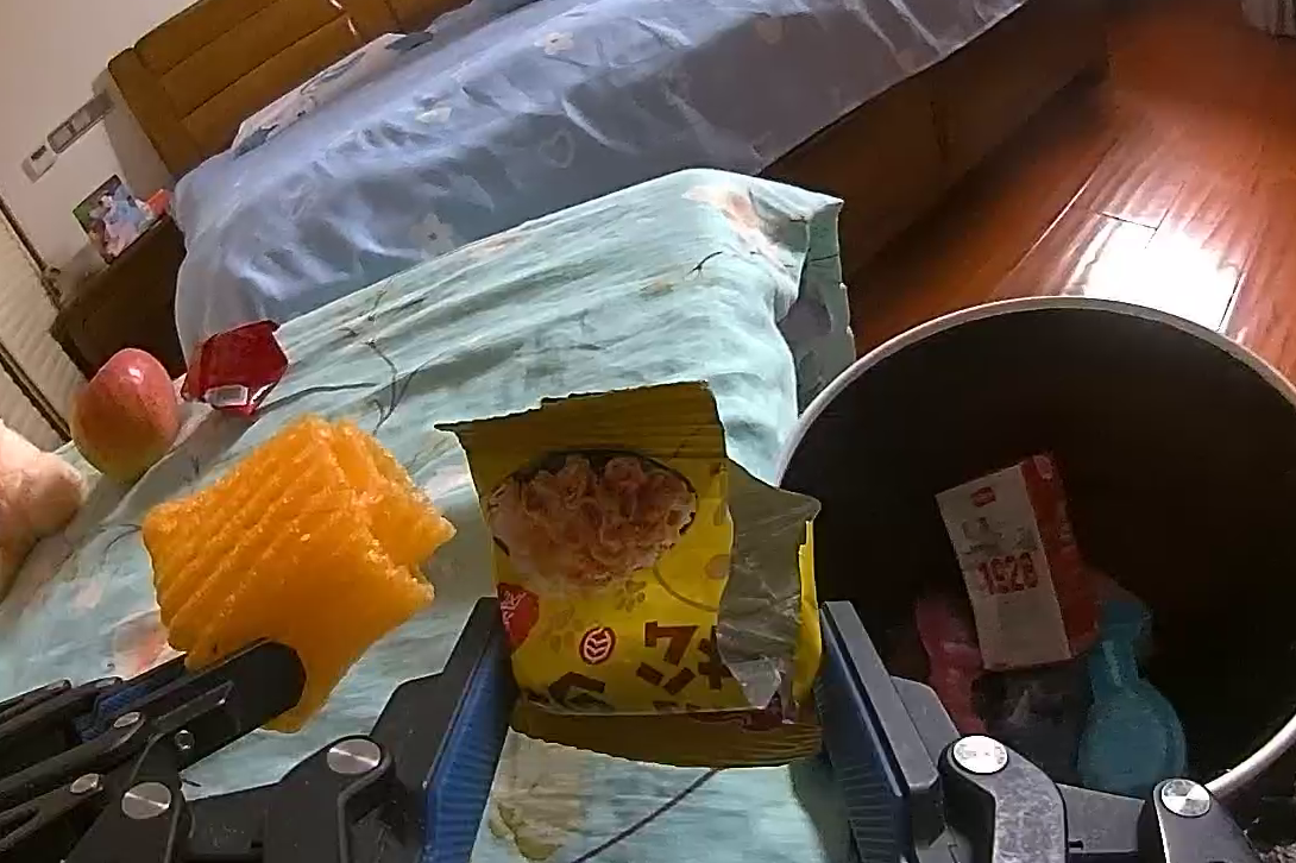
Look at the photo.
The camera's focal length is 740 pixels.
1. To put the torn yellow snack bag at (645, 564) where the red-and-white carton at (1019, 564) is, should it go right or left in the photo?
right
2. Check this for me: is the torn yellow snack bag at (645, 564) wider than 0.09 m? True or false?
false
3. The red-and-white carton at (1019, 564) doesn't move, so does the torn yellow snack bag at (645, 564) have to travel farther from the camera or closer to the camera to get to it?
farther
